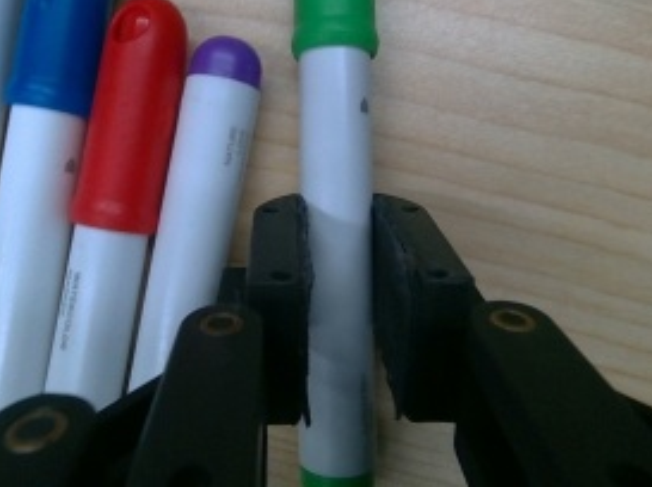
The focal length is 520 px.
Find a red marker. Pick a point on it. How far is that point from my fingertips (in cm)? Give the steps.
Where the fingertips would meet: at (333, 230), depth ≈ 11.2 cm
Red marker: at (139, 77), depth ≈ 10.0 cm
Forward = object depth - fingertip depth = 10.0 - 11.2 = -1.2 cm
Right of the fingertips ≈ -3.8 cm
Down from the fingertips ≈ -3.0 cm
Distance = sqrt(forward^2 + right^2 + down^2) = sqrt((-1.2)^2 + (-3.8)^2 + (-3.0)^2) = 5.0 cm
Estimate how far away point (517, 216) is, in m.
0.113
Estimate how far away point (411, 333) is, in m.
0.070
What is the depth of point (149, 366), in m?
0.100
